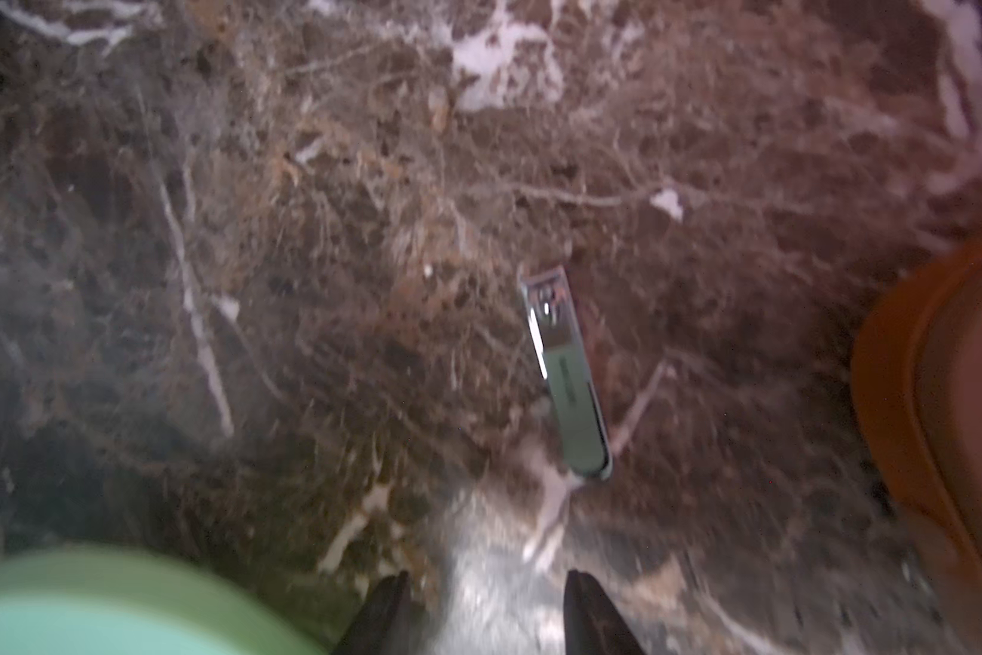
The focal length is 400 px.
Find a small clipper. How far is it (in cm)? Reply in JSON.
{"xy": [552, 317], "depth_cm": 11.2}
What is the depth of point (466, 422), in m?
0.13
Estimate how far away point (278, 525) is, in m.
0.14
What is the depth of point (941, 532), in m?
0.09
